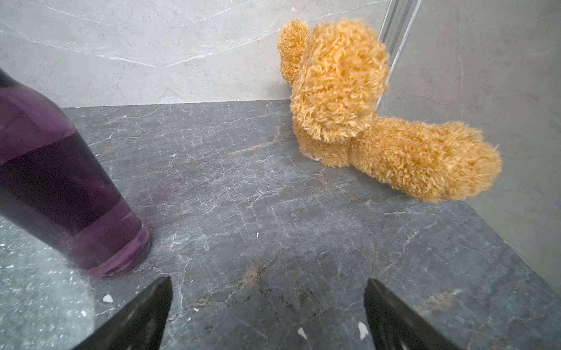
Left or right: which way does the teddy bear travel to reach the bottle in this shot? Left
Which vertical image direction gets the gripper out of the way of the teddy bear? Down
